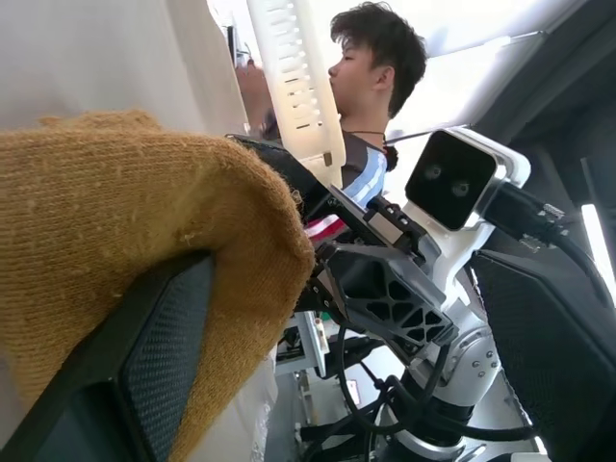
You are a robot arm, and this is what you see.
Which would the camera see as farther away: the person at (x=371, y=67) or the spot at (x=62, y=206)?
The person at (x=371, y=67)
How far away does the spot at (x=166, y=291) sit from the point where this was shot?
7.0cm
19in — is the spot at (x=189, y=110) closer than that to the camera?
Yes
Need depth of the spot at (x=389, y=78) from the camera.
86.6cm
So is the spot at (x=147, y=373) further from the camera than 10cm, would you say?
No
